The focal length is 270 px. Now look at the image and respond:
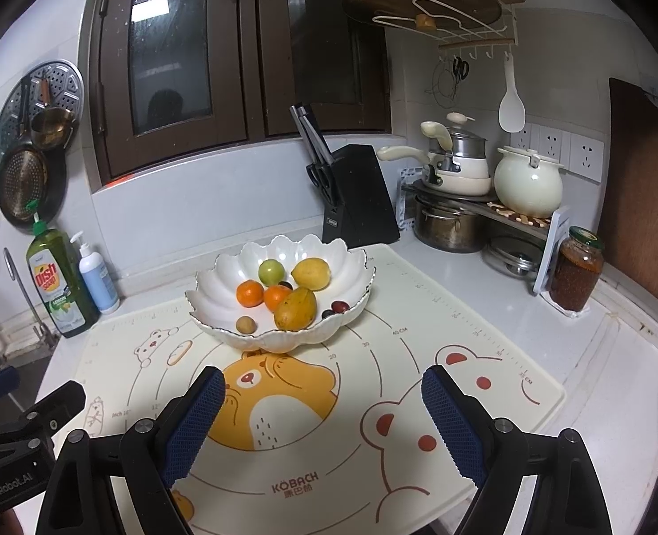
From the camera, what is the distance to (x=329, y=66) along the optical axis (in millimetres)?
577

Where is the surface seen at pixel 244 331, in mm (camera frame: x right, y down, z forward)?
(-119, 89, 367)

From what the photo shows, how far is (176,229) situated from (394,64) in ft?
2.329

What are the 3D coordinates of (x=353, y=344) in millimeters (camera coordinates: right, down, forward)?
(34, 104, 363)

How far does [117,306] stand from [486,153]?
94.0 centimetres

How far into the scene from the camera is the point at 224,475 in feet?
0.647

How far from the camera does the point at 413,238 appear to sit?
68.1cm

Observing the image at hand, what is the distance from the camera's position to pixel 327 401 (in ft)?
0.924

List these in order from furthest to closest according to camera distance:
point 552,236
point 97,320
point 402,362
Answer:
point 97,320
point 552,236
point 402,362

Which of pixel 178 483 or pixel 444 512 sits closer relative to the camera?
pixel 444 512

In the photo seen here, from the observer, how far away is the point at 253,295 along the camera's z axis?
42.4 centimetres

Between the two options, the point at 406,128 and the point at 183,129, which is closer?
the point at 183,129

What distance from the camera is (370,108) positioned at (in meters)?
0.668

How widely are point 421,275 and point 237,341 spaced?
0.364 m

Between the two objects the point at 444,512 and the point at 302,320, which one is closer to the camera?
the point at 444,512

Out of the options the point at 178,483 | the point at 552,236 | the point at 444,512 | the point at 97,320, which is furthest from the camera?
the point at 97,320

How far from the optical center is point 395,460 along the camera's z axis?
0.210m

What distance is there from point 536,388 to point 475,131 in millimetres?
594

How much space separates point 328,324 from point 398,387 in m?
0.112

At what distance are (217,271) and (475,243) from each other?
22.04 inches

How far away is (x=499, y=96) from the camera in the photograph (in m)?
0.459

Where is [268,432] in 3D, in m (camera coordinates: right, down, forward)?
(-0.064, 0.173, 0.246)

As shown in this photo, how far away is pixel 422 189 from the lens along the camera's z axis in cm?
60.5
